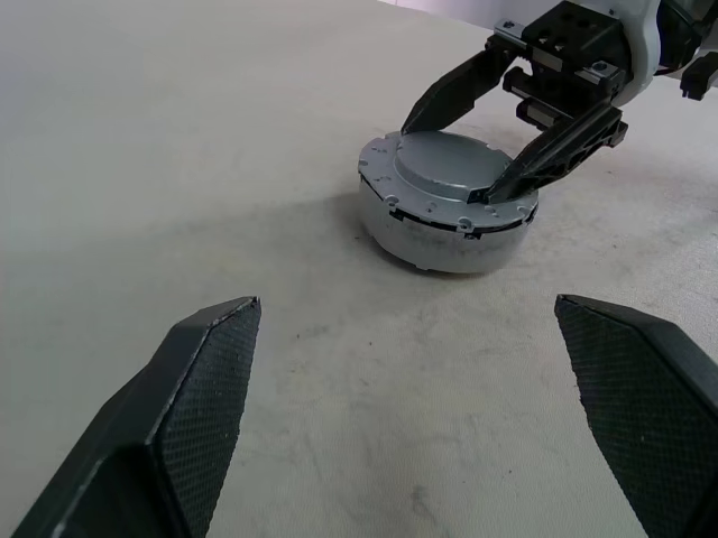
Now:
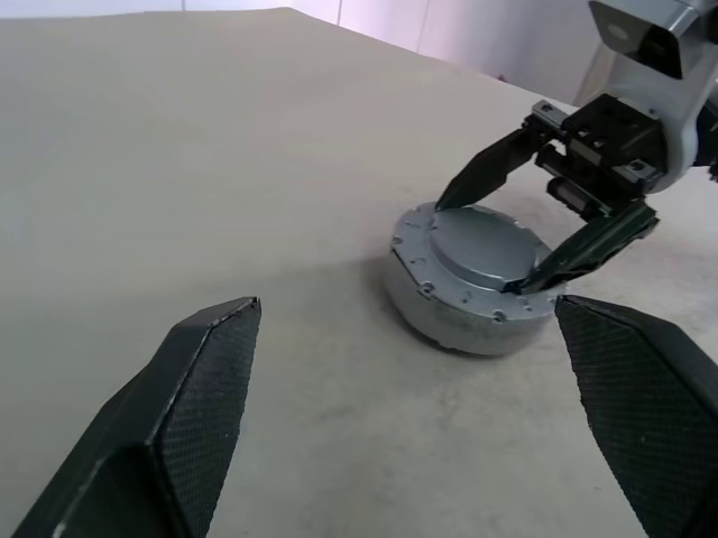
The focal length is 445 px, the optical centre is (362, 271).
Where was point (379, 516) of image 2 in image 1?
[358, 419]
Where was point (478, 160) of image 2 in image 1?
[442, 82]
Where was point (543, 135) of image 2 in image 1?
[506, 51]
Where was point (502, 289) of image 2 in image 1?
[468, 199]
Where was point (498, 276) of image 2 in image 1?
[463, 185]
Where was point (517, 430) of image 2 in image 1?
[495, 339]
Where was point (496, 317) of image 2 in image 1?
[462, 225]
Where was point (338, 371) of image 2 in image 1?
[313, 296]
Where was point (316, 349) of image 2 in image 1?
[291, 277]
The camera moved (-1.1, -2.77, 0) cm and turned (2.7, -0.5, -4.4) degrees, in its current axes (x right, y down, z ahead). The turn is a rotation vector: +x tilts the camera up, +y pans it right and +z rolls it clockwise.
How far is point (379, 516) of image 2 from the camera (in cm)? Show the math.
Same point in image 1: (358, 419)
Lens distortion: small
Without the rotation = (358, 419) rotated by (-2.7, 0.5, 4.4) degrees = (349, 442)
Shift in y = 442 - 516 = -74 px
Pixels from centre = 442 - 271 = 171 px
Depth = (focal length · move down - pixels from centre · move ahead) / shift = (445 · (-2.77) - 171 · 0) / (-74) = (-1232.65 - 0) / (-74) = -1232.65 / (-74) = 16.7 cm
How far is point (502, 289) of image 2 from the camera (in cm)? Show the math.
Same point in image 1: (468, 199)
Lens distortion: small
Without the rotation = (468, 199) rotated by (-2.7, 0.5, 4.4) degrees = (476, 229)
Shift in y = 229 - 289 = -60 px
Pixels from centre = 229 - 271 = -42 px
Depth = (focal length · move down - pixels from centre · move ahead) / shift = (445 · (-2.77) - (-42) · 0) / (-60) = (-1232.65 - 0) / (-60) = -1232.65 / (-60) = 20.5 cm
